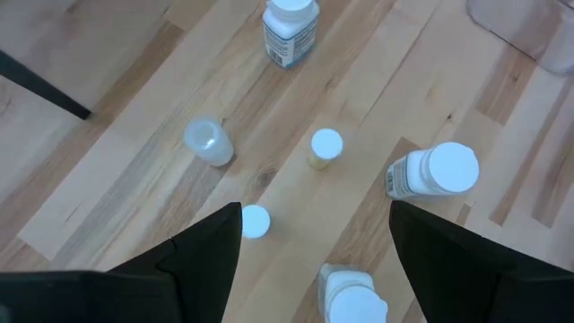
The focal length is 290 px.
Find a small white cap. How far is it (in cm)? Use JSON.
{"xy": [256, 222], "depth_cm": 22.7}
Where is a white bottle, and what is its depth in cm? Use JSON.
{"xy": [352, 296], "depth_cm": 19.7}
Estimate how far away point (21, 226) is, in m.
0.282
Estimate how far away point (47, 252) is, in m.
0.278
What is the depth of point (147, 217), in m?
0.287
